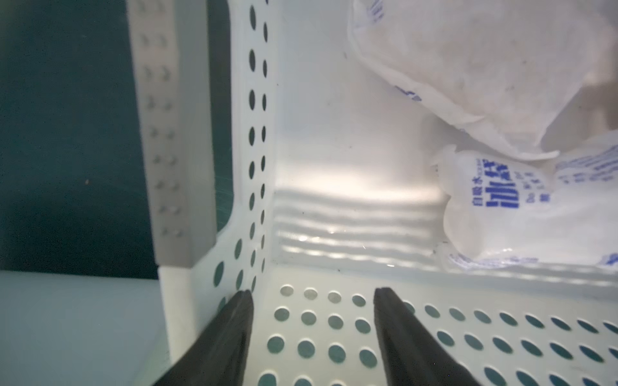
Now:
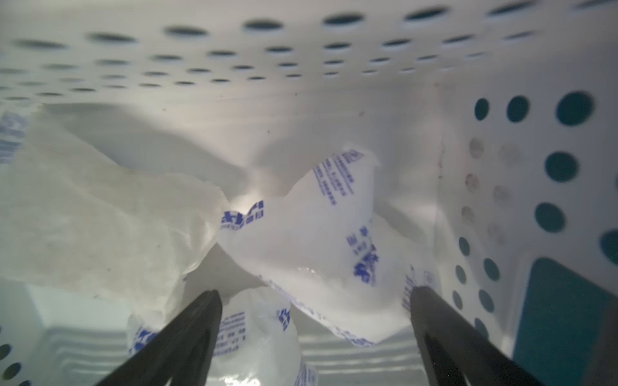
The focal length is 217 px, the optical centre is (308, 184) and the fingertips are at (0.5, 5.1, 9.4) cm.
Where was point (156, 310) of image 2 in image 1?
[528, 132]
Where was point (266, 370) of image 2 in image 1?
out of view
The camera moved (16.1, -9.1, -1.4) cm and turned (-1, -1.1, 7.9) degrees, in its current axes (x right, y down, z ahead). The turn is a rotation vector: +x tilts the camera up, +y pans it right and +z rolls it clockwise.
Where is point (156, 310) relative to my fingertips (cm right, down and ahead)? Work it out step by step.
Match in image 1: (528, 132)
Lens distortion: small
Corrected for the turn = (528, 132) rotated by (1, 1.1, -7.9) degrees = (528, 96)
Parallax in x = 528 − 156 = 372 px
Pixels from centre = 528 − 308 = 220 px
Depth = (focal length × move right − pixels from centre × move ahead) / parallax = (217 × 16.1 − 220 × (-1.4)) / 372 = (3493.7 − (-308)) / 372 = 3801.7 / 372 = 10.2 cm
Right of the camera ≈ -7.1 cm
Down from the camera ≈ 5.6 cm
From the fingertips = (right, down, depth) − fingertips = (-7.1, 5.6, 10.2) − (0.5, 5.1, 9.4) = (-7.6, 0.5, 0.8) cm
Between the fingers? no
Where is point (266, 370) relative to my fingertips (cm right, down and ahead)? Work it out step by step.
Match in image 1: out of view, so can't triangulate
Depth by eye ≈ 10.4 cm
Right of the camera ≈ -2.0 cm
Down from the camera ≈ 8.3 cm
From the fingertips = (right, down, depth) − fingertips = (-2.0, 8.3, 10.4) − (0.5, 5.1, 9.4) = (-2.5, 3.2, 1.0) cm
Between the fingers? no
